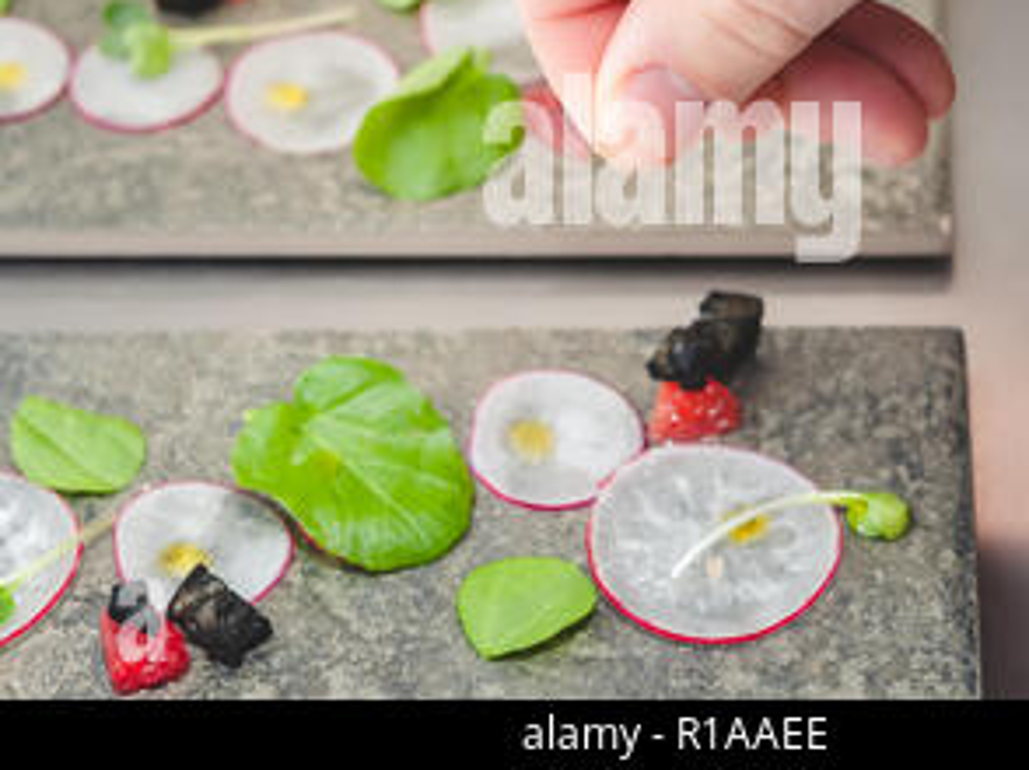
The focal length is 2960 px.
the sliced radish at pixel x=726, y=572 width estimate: 4 cm
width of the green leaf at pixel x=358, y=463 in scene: 3 cm
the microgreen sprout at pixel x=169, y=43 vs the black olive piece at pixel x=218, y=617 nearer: The black olive piece
